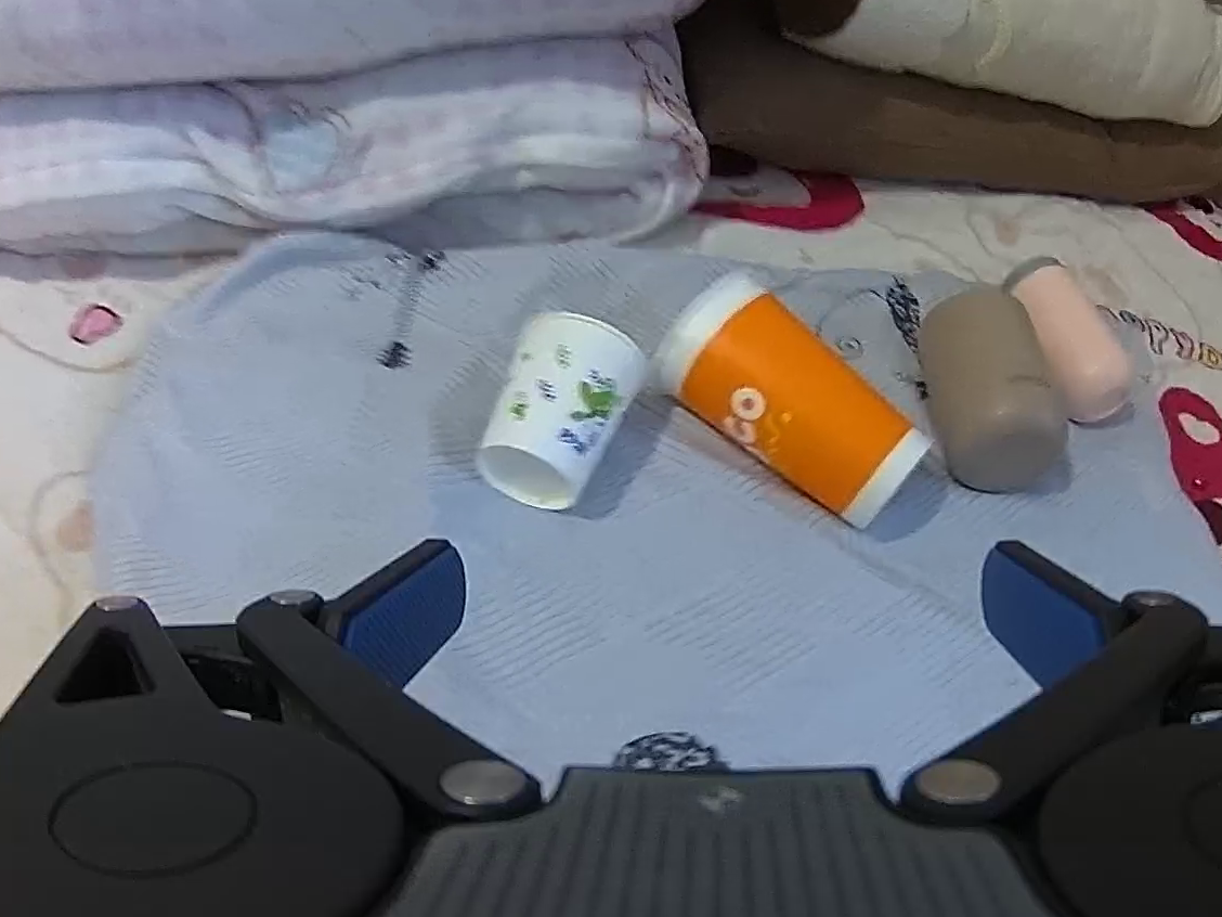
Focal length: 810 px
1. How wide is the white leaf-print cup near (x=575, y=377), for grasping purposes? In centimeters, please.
5.6
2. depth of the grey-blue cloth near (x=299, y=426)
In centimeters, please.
39.3
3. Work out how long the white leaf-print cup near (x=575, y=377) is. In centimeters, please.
9.8
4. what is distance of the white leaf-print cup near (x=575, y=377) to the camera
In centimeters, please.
38.1
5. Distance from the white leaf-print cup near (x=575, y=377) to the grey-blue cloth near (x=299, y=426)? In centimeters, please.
16.0
